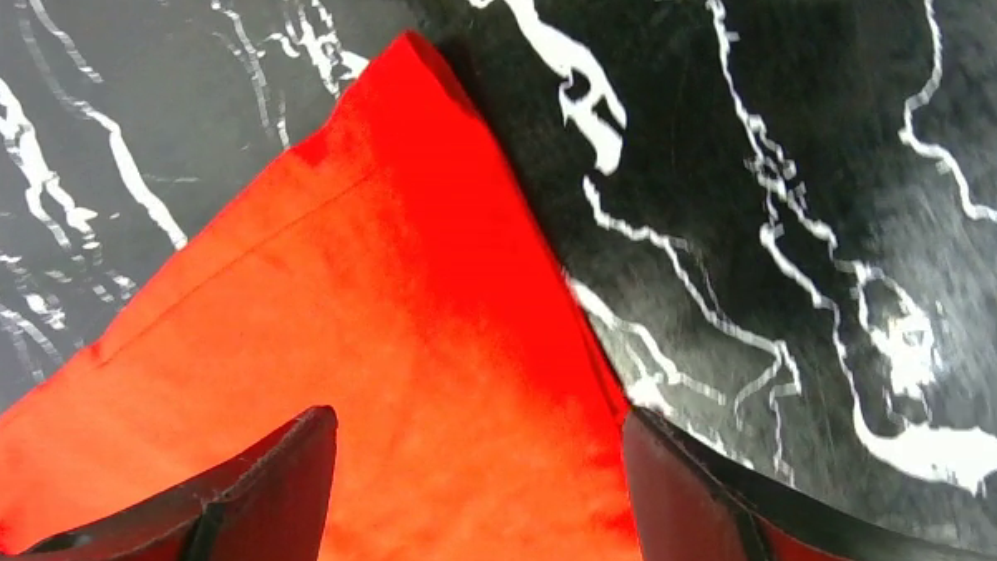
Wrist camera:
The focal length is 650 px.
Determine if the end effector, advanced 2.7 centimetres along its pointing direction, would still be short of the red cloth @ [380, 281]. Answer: yes
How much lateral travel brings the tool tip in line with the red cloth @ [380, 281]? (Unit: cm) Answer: 2.9 centimetres to the left
